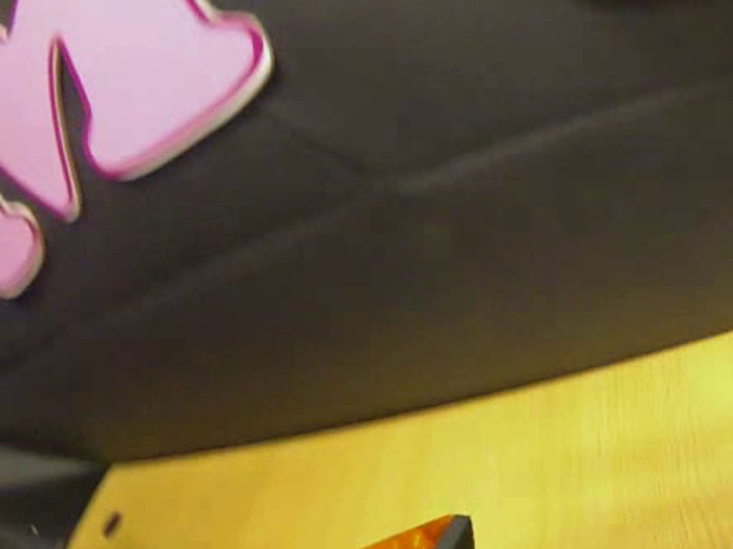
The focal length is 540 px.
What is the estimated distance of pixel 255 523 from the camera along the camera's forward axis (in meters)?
0.44

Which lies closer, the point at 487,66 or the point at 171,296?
the point at 487,66

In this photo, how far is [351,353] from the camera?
406mm

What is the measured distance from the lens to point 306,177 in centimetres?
31.7

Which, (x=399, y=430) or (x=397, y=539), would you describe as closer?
(x=397, y=539)

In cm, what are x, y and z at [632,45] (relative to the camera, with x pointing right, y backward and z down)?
(12.1, -22.1, -13.6)

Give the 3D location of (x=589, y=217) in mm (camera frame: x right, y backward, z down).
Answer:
(129, -289, -40)

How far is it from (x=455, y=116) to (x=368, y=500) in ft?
1.06

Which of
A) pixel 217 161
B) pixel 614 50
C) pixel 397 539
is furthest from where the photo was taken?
pixel 217 161

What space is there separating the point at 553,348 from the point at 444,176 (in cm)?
16.9

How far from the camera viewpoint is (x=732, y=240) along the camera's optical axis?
271 millimetres

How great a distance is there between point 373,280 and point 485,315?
82 mm

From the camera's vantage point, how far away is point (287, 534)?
1.327ft

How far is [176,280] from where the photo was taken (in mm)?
397

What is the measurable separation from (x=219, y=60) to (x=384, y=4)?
10.0cm

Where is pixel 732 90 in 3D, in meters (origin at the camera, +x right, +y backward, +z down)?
(0.181, -0.217, -0.119)

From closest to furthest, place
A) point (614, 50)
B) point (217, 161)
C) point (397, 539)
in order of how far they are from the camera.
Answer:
point (397, 539)
point (614, 50)
point (217, 161)

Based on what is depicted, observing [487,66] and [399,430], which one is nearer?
[487,66]

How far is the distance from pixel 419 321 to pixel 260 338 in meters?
0.13

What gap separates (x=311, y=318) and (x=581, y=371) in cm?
21.1

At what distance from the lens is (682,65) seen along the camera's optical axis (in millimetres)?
219

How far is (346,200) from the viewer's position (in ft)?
1.05

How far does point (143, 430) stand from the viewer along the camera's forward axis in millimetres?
581
